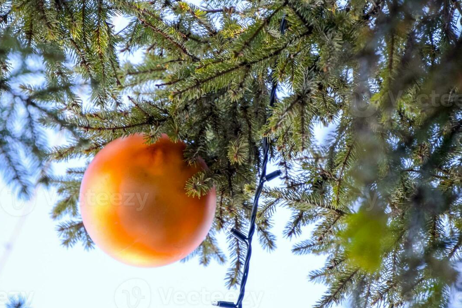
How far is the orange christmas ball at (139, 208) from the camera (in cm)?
342.4
